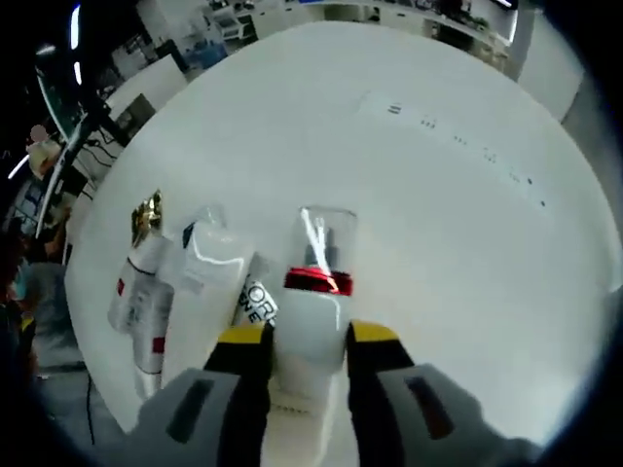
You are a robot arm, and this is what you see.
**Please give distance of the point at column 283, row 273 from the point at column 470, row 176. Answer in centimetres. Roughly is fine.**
Roughly 19 cm.

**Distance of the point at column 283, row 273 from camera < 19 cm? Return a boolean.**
true

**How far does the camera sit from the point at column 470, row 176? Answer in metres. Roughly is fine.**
Somewhere near 0.15 m.

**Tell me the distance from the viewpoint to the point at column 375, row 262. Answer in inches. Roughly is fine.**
5 in.

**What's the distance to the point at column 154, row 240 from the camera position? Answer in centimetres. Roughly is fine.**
About 15 cm.

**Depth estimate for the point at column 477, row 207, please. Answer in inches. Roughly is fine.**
I'd estimate 5 in.

